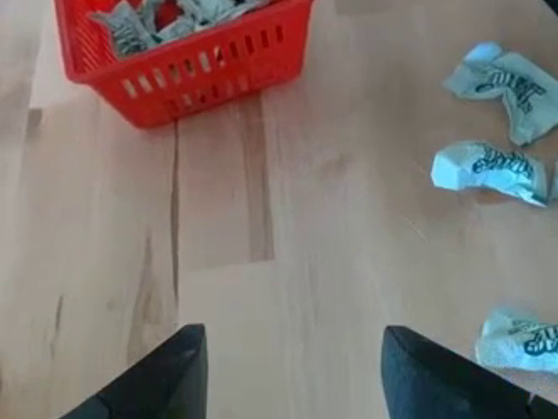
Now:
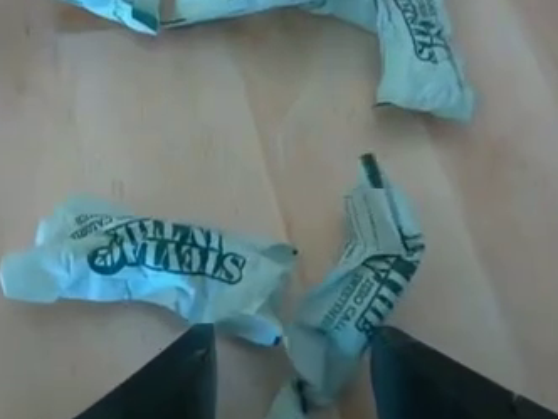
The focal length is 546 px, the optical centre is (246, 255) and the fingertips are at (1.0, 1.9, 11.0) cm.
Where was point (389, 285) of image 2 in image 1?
out of view
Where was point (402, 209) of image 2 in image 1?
out of view
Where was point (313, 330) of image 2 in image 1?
out of view
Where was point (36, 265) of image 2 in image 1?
[494, 346]
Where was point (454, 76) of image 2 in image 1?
out of view
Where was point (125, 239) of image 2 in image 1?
[543, 336]
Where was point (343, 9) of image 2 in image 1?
out of view
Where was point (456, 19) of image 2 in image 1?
out of view
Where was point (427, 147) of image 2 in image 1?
out of view
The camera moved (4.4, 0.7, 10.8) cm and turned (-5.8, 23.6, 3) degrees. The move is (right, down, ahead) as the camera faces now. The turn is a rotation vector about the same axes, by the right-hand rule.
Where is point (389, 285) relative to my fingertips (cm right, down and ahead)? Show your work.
Match in image 1: out of view, so can't triangulate
Depth ≈ 10.6 cm
Right of the camera = (x - centre x) × depth / focal length = (389 - 246) × 10.6 / 546 = 2.8 cm
Down from the camera = (y - centre y) × depth / focal length = (285 - 255) × 10.6 / 546 = 0.6 cm
From the fingertips = (right, down, depth) - fingertips = (2.8, 0.6, 10.6) - (1.0, 1.9, 11.0) = (1.8, -1.3, -0.4) cm
Would closing now pinch that exact spot? maybe
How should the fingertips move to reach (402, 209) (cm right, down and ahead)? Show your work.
Match in image 1: out of view, so can't triangulate
Depth ≈ 11.1 cm
Right of the camera = (x - centre x) × depth / focal length = (402 - 246) × 11.1 / 546 = 3.2 cm
Down from the camera = (y - centre y) × depth / focal length = (209 - 255) × 11.1 / 546 = -0.9 cm
From the fingertips = (right, down, depth) - fingertips = (3.2, -0.9, 11.1) - (1.0, 1.9, 11.0) = (2.2, -2.8, 0.1) cm
Would closing now pinch that exact spot? no
